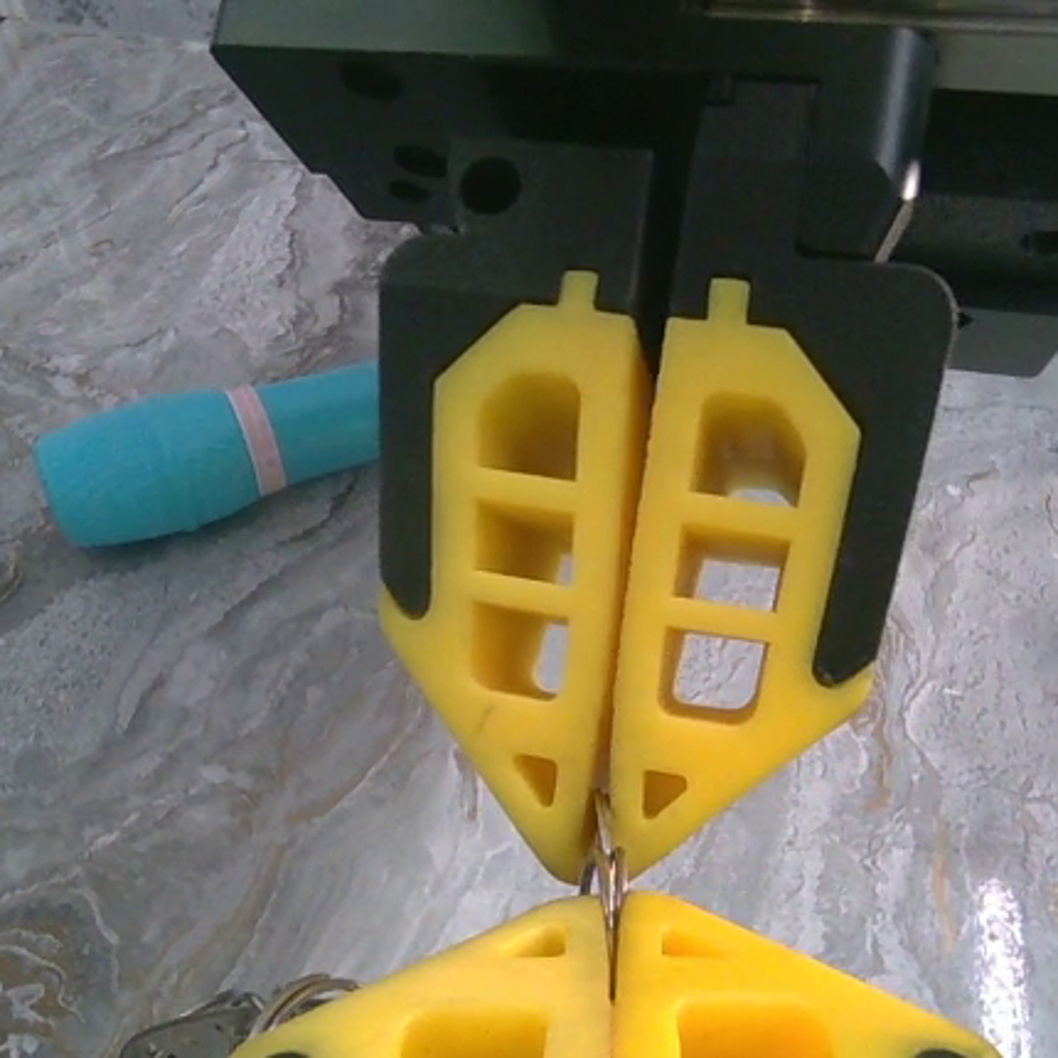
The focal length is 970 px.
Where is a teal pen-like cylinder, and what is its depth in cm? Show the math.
Position in the image: (146, 468)
Edge pixels: (200, 392), (227, 515)
Size in pixels = sqrt((227 - 200)^2 + (515 - 392)^2) = 126 px
Physical size ≈ 4.0 cm
Depth = focal length * physical size / size in pixels = 970 * 4.0 / 126 = 30.8 cm
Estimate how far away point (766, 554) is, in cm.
9.8
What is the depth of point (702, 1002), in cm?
7.1
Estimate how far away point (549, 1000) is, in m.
0.071
